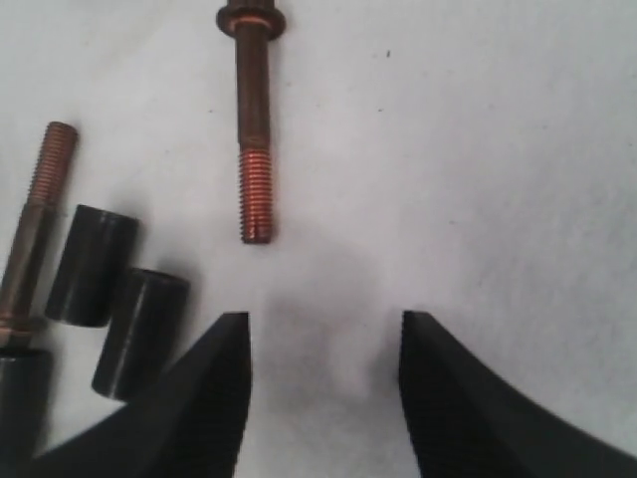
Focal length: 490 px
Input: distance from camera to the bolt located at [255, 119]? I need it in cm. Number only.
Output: 13.9
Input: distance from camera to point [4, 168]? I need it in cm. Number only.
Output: 17.4
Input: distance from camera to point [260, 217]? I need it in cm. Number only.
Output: 13.7
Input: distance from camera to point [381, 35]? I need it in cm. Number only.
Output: 14.1
